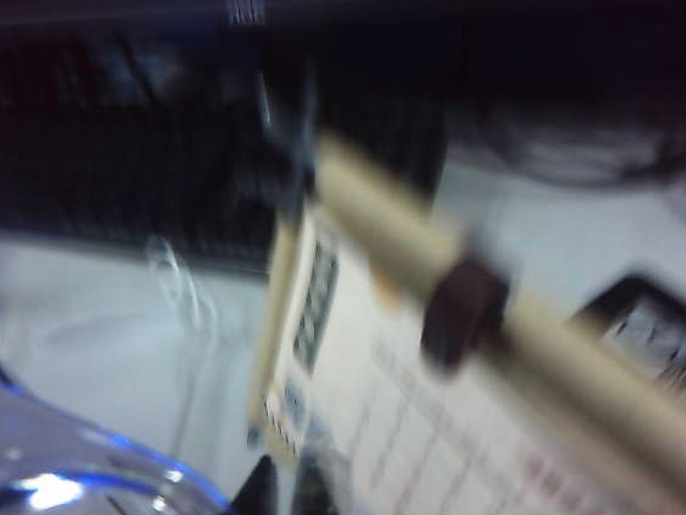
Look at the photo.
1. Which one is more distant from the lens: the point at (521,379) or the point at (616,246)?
The point at (616,246).
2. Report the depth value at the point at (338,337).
Around 219 mm.
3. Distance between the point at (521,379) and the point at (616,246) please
Around 241 mm.
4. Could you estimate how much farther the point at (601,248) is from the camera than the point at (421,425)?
Around 173 mm.
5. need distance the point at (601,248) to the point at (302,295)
Around 225 mm.
